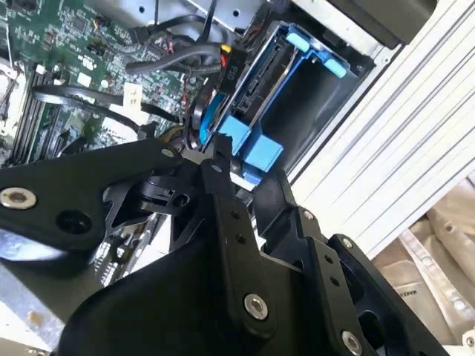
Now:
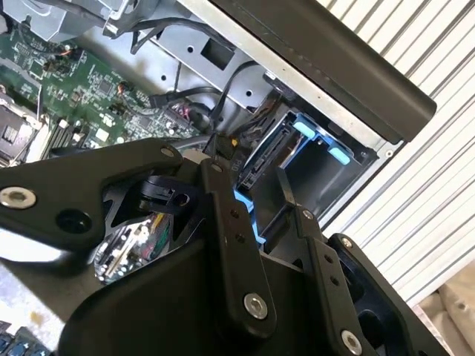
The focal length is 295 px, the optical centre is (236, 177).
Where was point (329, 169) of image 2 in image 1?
[325, 87]
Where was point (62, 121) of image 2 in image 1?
[39, 66]
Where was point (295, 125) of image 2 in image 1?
[288, 38]
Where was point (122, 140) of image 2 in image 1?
[106, 85]
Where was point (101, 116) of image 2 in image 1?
[80, 58]
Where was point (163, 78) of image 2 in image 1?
[141, 9]
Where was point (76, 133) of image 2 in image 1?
[56, 79]
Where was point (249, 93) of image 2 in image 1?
[236, 13]
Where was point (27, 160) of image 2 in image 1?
[9, 115]
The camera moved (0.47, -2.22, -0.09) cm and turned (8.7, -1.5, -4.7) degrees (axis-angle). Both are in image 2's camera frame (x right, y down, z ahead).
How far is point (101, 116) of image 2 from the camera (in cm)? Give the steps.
Same point in image 1: (80, 58)
Lens distortion: small
With the camera's turn undone = (80, 58) rotated by (-8.7, 1.5, 4.7) degrees = (105, 97)
Shift in y = 97 - 116 = -19 px
Pixels from centre = 97 - 177 = -80 px
Depth = (focal length * move down - pixels from centre * move ahead) / shift = (295 * (-2.22) - (-80) * (-0.09)) / (-19) = (-654.9 - 7.2) / (-19) = -662.1 / (-19) = 34.8 cm
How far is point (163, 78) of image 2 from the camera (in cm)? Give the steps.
Same point in image 1: (141, 9)
Lens distortion: small
With the camera's turn undone = (141, 9) rotated by (-8.7, 1.5, 4.7) degrees = (167, 59)
Shift in y = 59 - 78 = -19 px
Pixels from centre = 59 - 177 = -118 px
Depth = (focal length * move down - pixels from centre * move ahead) / shift = (295 * (-2.22) - (-118) * (-0.09)) / (-19) = (-654.9 - 10.62) / (-19) = -665.52 / (-19) = 35.0 cm
